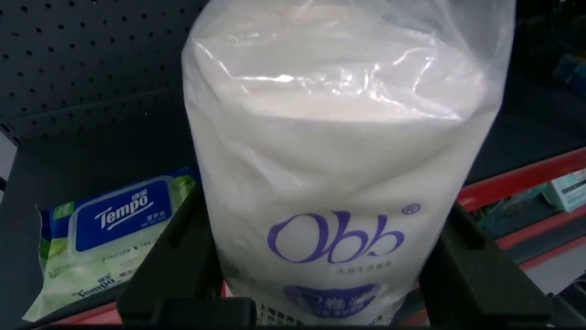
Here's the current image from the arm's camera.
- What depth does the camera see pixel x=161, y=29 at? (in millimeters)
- 429 millimeters.
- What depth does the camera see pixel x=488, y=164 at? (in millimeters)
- 449 millimeters.
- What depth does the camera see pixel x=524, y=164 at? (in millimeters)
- 453 millimeters.
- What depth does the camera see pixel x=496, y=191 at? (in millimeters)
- 447 millimeters.
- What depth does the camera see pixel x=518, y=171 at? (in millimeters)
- 448 millimeters.
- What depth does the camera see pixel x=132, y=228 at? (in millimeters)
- 309 millimeters.
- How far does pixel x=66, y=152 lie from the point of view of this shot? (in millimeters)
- About 458 millimeters.
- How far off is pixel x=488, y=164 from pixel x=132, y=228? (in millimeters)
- 488 millimeters
